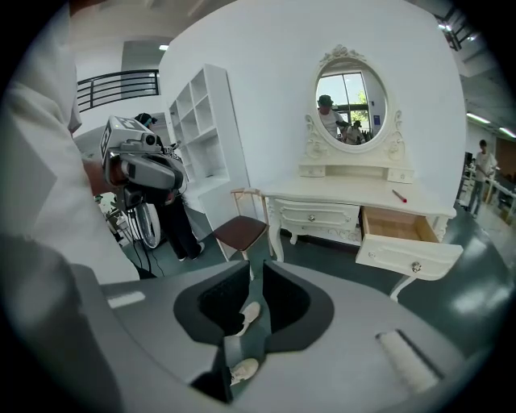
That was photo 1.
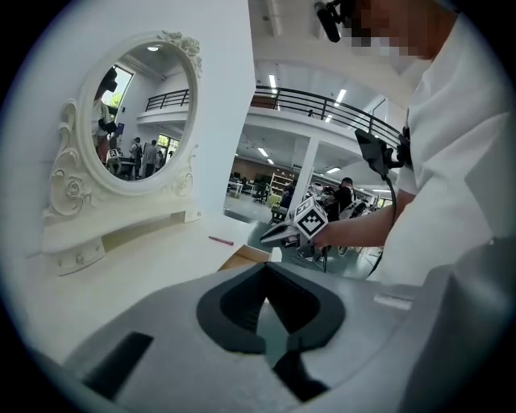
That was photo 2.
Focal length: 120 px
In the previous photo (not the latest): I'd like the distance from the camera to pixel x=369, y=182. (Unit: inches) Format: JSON {"value_in": 21.2}
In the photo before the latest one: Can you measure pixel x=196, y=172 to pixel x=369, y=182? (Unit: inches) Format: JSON {"value_in": 71.7}
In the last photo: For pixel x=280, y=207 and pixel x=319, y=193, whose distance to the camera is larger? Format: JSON {"value": "pixel x=280, y=207"}
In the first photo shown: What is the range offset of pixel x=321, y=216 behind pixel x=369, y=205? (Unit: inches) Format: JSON {"value_in": 5.4}
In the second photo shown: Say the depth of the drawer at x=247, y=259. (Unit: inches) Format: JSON {"value_in": 26.2}
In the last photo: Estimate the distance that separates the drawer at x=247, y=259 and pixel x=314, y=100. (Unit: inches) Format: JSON {"value_in": 156.9}
